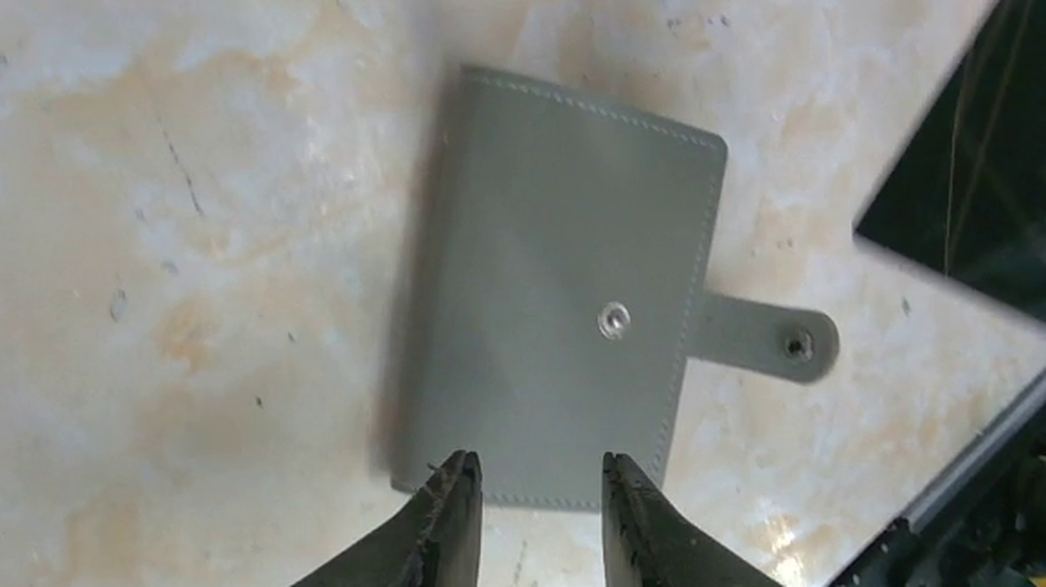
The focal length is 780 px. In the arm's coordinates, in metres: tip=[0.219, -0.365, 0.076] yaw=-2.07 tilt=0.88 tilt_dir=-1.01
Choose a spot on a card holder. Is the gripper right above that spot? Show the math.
Card holder: at (568, 319)
Spot straight below the gripper: (432, 425)
Offset right in the picture ~ 0.034 m
Offset up in the picture ~ 0.026 m
Picture right, in the arm's axes = (cos(yaw), sin(yaw)) = (cos(-2.07), sin(-2.07)) = (-0.479, -0.878)
Picture up, in the arm's axes = (-sin(yaw), cos(yaw)) = (0.878, -0.479)
Move = offset right * picture right + offset up * picture up = 0.034 * (-0.479, -0.878) + 0.026 * (0.878, -0.479) = (0.007, -0.042) m
New position = tip + move = (0.219, -0.365) + (0.007, -0.042) = (0.226, -0.407) m
Distance to move = sqrt(0.007**2 + (-0.042)**2) = 0.043 m
Lined up (within 0.02 m)? 0.043 >= 0.02, so no
